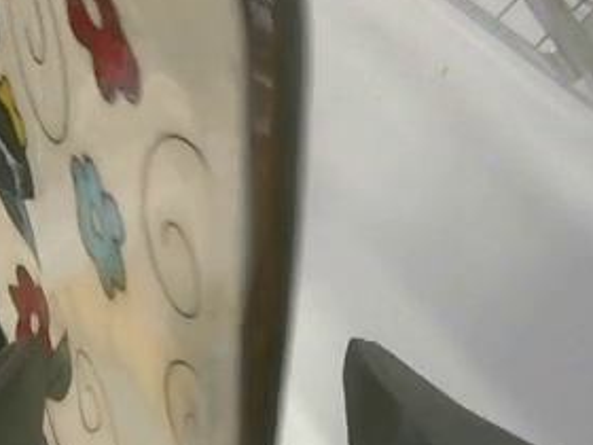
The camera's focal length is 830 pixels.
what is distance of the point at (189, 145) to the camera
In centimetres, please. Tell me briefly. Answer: About 11.1 cm from the camera.
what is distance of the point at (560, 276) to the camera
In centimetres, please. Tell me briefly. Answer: About 45.3 cm from the camera.
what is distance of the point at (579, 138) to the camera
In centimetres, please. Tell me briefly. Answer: About 48.2 cm from the camera.
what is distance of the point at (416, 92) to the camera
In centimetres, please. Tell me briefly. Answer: About 57.8 cm from the camera.
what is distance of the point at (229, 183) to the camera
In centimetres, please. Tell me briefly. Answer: About 9.9 cm from the camera.
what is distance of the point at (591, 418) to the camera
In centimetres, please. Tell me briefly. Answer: About 41.1 cm from the camera.
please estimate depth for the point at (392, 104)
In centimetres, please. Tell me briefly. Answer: I'd say 58.9 cm.
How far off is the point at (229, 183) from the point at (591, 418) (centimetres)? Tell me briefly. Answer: That's roughly 35.9 cm.
